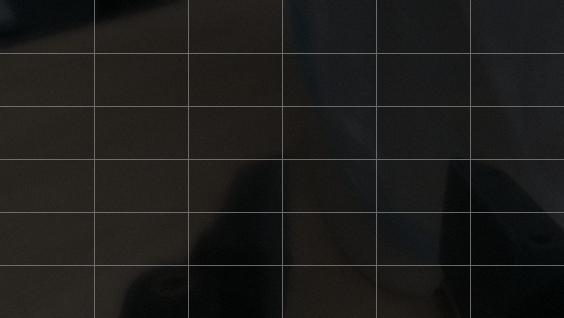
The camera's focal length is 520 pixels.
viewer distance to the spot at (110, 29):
431 mm
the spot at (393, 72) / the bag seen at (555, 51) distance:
62 mm
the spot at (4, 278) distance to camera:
273 mm
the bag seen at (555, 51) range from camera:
130 mm
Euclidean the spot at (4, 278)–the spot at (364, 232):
186 mm
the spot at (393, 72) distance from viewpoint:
183 mm
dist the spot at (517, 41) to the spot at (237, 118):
252 mm
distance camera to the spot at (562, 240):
72 mm
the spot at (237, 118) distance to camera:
370 mm
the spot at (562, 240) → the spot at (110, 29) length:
416 mm
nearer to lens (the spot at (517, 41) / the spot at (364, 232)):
The spot at (517, 41)
